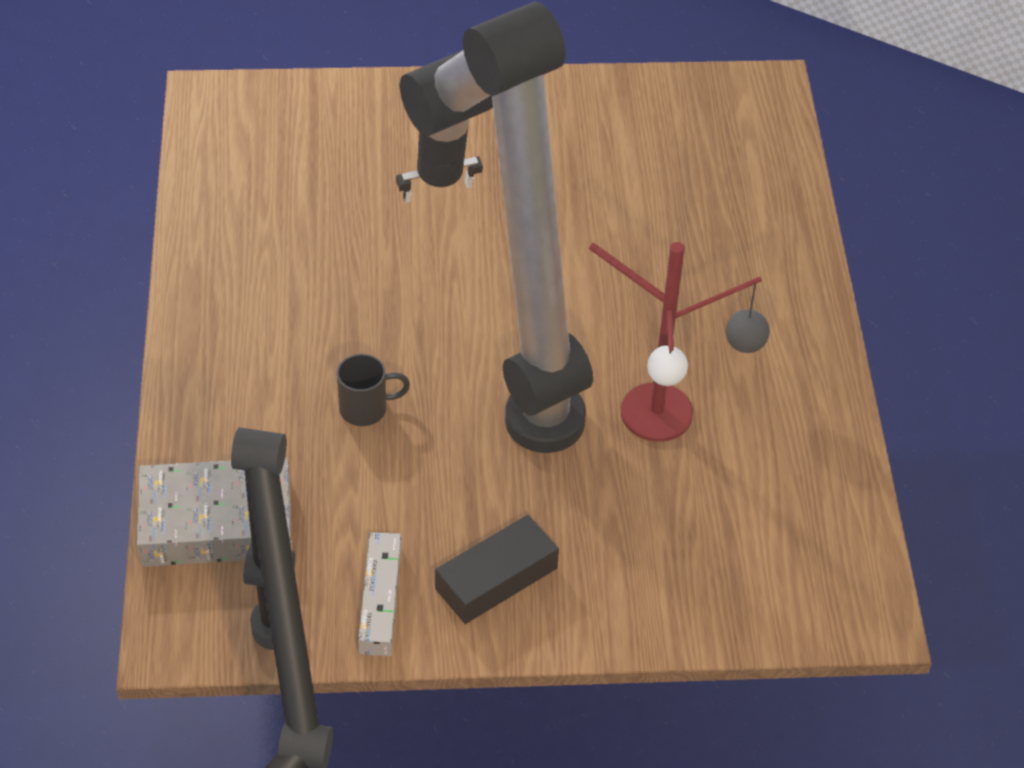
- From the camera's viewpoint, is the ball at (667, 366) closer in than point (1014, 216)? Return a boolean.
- true
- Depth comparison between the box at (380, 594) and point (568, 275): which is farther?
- point (568, 275)
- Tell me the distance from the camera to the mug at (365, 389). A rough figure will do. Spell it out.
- three hundred five centimetres
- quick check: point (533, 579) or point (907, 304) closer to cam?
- point (533, 579)
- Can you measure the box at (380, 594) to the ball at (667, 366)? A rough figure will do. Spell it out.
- fifty-two centimetres
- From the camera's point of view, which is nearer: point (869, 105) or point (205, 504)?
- point (205, 504)
